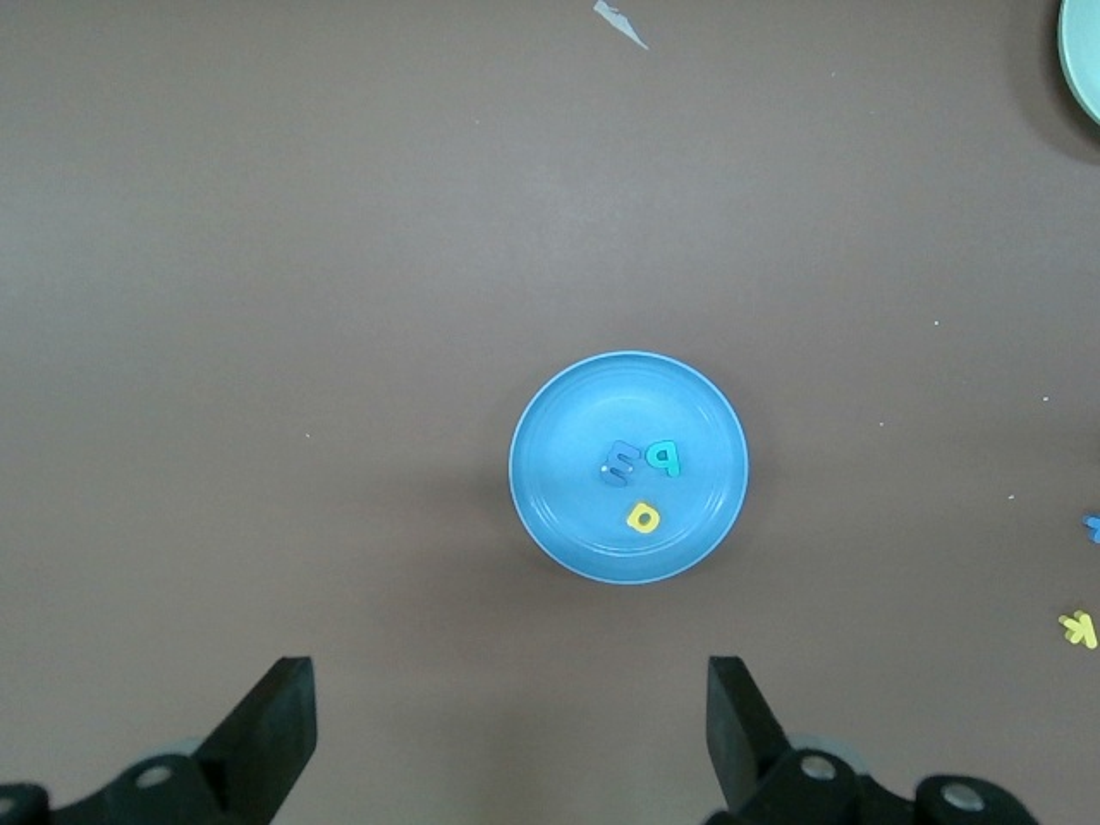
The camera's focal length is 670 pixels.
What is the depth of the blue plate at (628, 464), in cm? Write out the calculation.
Real span ≈ 19.6 cm
Edge pixels: (509, 468), (746, 468)
Span in pixels = 746 - 509 = 237 px
Distance from the camera = focal length * real span / span in pixels = 670 * 19.6 / 237 = 55.4 cm
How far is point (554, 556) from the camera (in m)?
0.564
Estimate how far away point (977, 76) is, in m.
0.518
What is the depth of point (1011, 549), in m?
0.571
